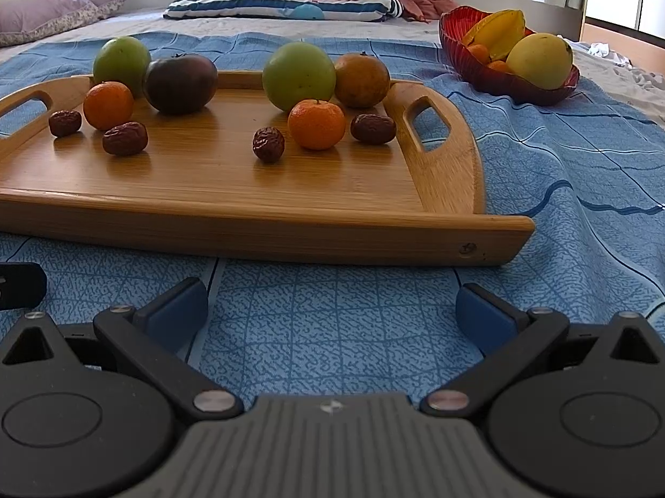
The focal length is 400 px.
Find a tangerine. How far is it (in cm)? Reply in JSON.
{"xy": [315, 123], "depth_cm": 24.8}
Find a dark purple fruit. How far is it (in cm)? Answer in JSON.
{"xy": [267, 144], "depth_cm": 23.3}
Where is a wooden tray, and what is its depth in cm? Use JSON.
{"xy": [434, 222], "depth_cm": 16.4}
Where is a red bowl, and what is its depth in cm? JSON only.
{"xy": [455, 23], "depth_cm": 54.4}
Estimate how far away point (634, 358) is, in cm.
6.5
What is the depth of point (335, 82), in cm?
30.4
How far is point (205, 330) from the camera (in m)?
0.136
